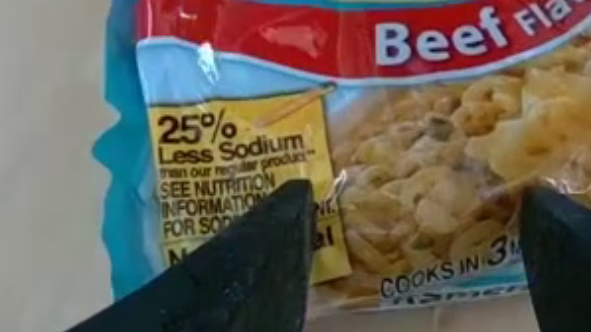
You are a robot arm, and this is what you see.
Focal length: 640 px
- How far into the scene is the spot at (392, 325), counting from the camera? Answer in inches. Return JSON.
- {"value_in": 4.6}
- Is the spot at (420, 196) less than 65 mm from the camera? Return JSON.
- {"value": false}
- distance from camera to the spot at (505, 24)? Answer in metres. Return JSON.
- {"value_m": 0.118}
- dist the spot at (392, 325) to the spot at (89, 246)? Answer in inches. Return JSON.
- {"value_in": 2.2}
